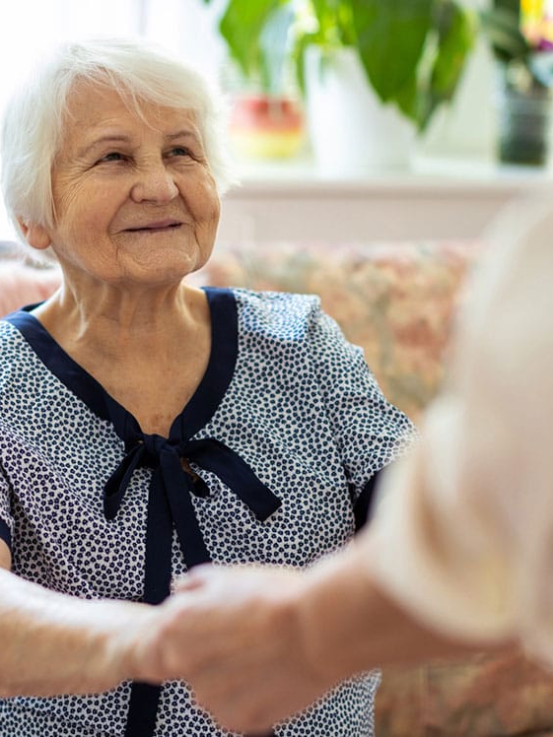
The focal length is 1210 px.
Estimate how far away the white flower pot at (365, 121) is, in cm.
306.1
